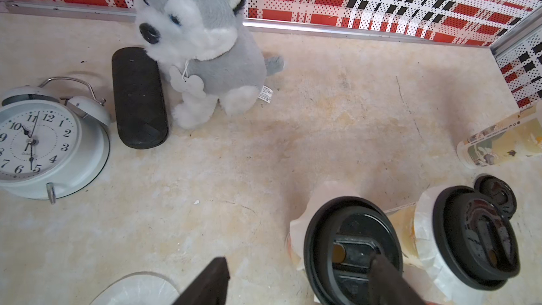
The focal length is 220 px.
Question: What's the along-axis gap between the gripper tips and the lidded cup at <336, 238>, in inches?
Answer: 2.3

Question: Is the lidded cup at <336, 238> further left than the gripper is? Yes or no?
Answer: No.

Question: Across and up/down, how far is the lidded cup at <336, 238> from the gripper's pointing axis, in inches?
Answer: right by 1.2, down by 2.0

